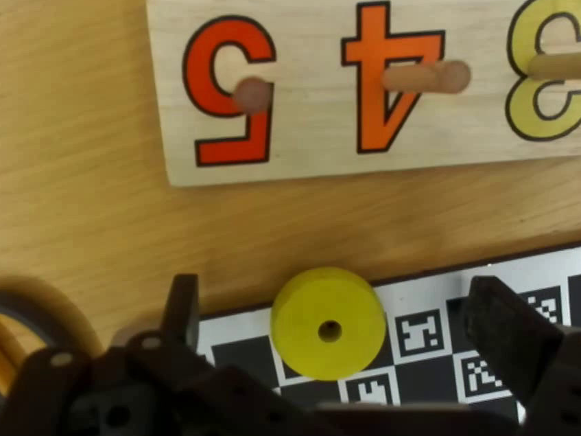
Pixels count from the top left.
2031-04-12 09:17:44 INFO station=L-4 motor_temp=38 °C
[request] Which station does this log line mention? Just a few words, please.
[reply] Station L-4
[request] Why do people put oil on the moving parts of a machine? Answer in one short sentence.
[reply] Oil reduces friction and wear between the moving parts.
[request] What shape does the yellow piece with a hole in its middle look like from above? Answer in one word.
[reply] Round
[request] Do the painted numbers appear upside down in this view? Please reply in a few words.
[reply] Yes, they're upside down.
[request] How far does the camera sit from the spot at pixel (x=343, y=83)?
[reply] 0.145 m.
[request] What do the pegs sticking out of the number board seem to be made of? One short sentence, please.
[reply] The pegs seem to be made of wood.
